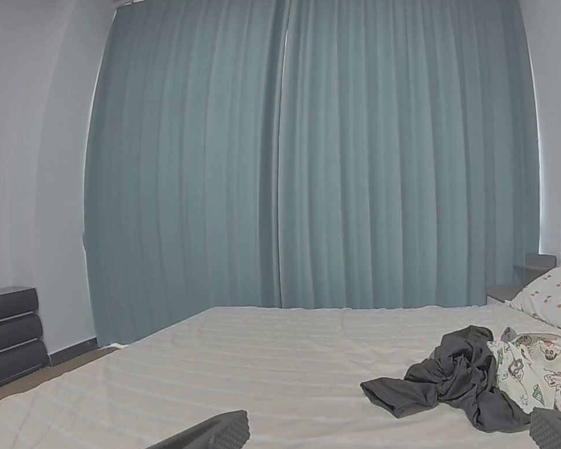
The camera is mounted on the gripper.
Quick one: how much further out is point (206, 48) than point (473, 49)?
0.56 metres

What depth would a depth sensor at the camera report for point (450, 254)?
1.58 metres

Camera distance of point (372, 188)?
1.74 metres

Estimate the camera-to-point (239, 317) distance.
1.47 metres

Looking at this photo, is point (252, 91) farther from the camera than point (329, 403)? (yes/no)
yes

